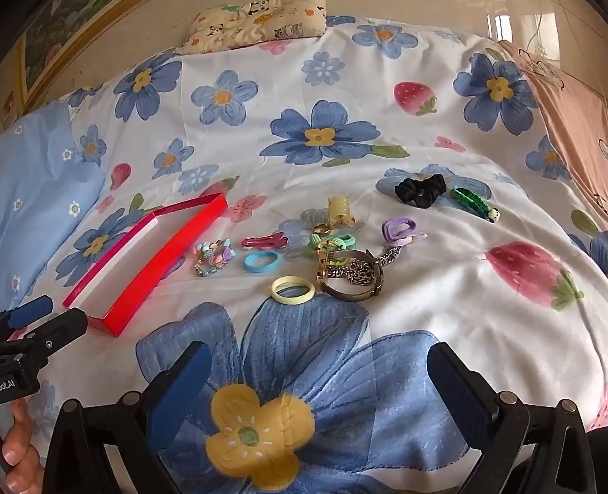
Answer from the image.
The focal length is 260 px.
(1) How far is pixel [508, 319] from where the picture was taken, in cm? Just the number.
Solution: 15.2
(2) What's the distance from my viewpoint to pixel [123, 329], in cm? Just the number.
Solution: 22.3
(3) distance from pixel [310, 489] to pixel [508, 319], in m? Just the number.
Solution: 0.191
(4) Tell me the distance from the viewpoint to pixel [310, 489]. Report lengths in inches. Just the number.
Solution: 3.8
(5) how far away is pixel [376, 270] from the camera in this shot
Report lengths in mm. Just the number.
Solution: 226
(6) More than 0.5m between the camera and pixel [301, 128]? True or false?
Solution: True.
